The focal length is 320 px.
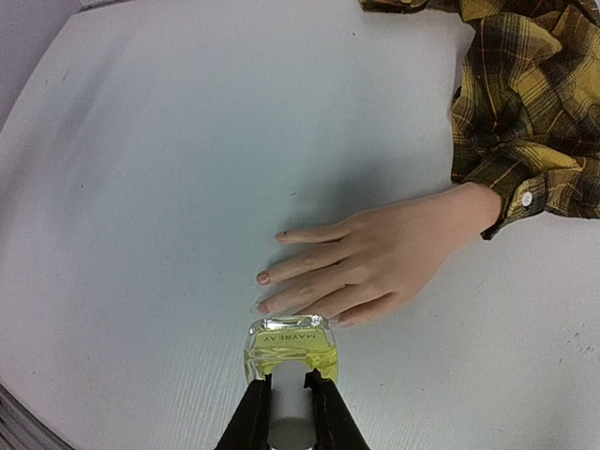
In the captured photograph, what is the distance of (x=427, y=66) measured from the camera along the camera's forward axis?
32.7cm

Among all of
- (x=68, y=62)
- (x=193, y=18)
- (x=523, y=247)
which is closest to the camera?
(x=523, y=247)

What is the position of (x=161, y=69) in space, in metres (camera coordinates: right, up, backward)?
(-0.182, 0.216, -0.387)

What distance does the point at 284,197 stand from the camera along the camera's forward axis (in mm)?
311

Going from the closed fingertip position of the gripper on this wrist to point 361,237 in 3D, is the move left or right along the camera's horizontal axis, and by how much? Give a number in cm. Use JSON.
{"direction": "right", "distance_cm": 5.1}

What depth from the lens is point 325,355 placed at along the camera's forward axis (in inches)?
4.49

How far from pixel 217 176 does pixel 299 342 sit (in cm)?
24.5

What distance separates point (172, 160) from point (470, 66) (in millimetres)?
342

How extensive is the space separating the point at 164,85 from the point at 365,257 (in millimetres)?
335

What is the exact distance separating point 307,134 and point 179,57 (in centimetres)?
22.9

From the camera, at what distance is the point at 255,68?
35.9 cm

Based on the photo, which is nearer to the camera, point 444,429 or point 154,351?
point 444,429

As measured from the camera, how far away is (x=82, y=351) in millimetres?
301

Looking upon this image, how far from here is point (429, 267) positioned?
9.68 inches

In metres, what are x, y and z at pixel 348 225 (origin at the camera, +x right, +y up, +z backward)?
(0.044, 0.000, -0.254)

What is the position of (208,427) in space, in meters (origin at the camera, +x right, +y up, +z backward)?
(-0.082, -0.194, -0.264)

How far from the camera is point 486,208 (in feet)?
0.776

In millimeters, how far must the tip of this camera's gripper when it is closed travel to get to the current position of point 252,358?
26

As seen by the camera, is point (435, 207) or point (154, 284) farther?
point (154, 284)

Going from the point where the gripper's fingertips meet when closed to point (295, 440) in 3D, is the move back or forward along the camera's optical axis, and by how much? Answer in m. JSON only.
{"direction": "back", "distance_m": 0.020}

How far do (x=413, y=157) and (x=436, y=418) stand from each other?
0.826 feet

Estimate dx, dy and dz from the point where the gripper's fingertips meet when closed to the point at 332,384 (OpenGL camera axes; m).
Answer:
(0.009, 0.005, 0.009)

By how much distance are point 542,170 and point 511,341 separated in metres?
0.162

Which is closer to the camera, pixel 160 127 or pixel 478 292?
pixel 478 292

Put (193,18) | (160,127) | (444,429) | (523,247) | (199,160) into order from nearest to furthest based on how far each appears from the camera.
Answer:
(444,429)
(523,247)
(199,160)
(160,127)
(193,18)

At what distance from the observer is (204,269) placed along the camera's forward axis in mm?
304

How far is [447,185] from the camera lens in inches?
11.43
